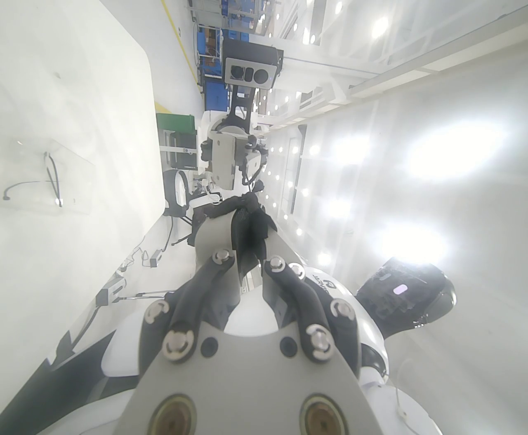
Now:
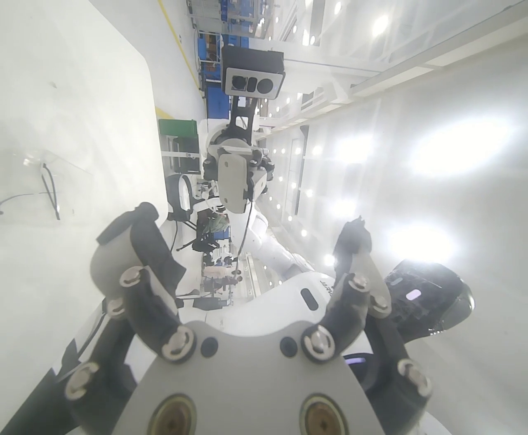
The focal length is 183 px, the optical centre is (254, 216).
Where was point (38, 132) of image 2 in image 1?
[42, 120]
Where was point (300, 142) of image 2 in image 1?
[297, 141]
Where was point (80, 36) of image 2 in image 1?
[84, 26]
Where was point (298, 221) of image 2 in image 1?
[293, 219]
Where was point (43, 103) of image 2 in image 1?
[47, 92]
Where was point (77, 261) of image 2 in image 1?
[78, 250]
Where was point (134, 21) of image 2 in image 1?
[133, 12]
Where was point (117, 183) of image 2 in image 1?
[117, 175]
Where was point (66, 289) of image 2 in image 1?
[67, 276]
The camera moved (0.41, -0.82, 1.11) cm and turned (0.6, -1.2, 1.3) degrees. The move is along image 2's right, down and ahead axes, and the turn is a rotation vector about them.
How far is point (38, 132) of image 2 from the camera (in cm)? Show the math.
Same point in image 1: (42, 120)
Lens distortion: small
With the camera's turn undone = (42, 120) rotated by (-0.6, 1.2, -1.3) degrees = (50, 129)
Parallax in x = 50 - 38 = 12 px
Pixels from centre = 50 - 254 = -204 px
Depth = (focal length * move right - pixels from centre * move ahead) / parallax = (183 * 0.41 - (-204) * 1.11) / 12 = (75.03 - (-226.44)) / 12 = 301.47 / 12 = 25.1 cm
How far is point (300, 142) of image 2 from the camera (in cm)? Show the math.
Same point in image 1: (297, 141)
Lens distortion: small
With the camera's turn undone = (297, 141) rotated by (-0.6, 1.2, -1.3) degrees = (299, 142)
Parallax in x = 299 - 300 = -1 px, too small to triangulate
Depth: about 590.1 cm
